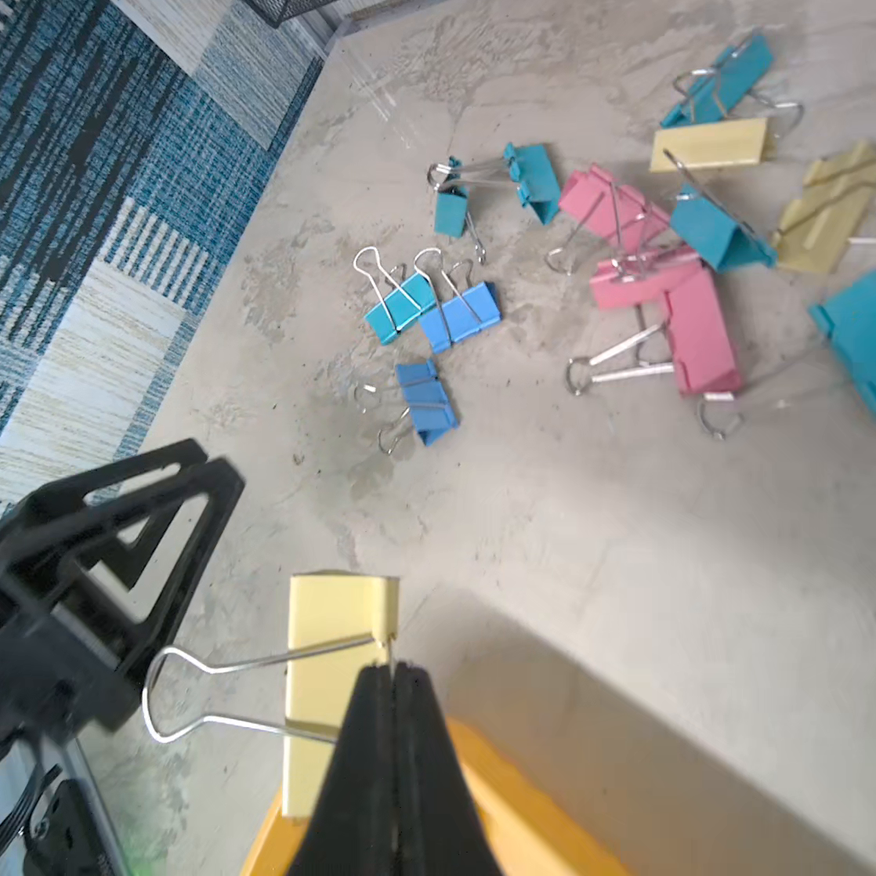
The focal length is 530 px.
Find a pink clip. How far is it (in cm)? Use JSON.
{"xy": [701, 349], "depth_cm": 24.3}
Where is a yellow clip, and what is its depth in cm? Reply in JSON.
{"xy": [727, 142], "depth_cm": 26.1}
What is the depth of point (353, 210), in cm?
47.9
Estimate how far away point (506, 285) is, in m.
0.34
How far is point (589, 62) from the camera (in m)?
0.37
